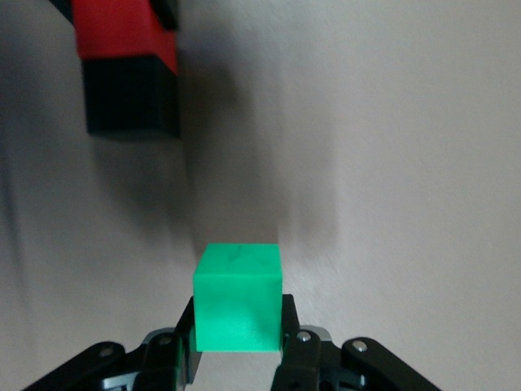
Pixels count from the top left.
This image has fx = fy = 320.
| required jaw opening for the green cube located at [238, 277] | 35 mm |
